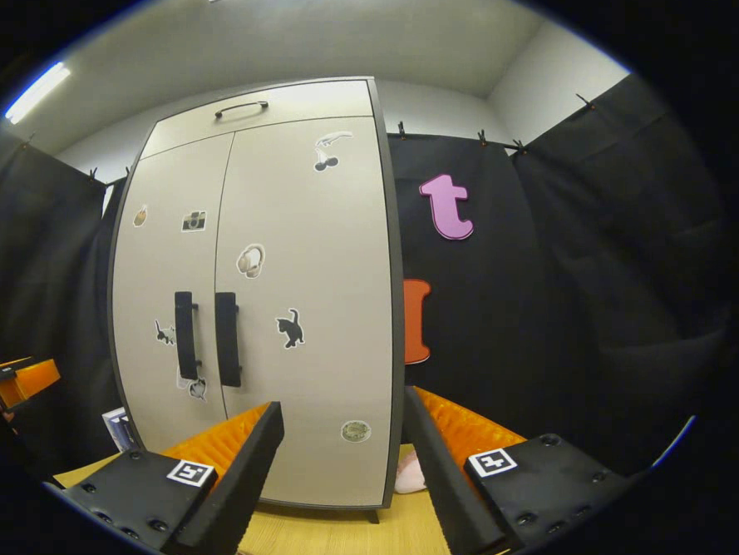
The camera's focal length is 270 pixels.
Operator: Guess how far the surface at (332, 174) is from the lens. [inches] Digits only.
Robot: 14.2
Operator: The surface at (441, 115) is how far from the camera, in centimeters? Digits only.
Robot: 129.9
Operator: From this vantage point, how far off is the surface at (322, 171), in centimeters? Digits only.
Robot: 36.2
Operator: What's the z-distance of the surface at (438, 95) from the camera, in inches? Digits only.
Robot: 52.8
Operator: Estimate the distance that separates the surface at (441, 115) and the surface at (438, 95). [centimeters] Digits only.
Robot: 26.8
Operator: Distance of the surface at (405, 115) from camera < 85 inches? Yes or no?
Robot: Yes
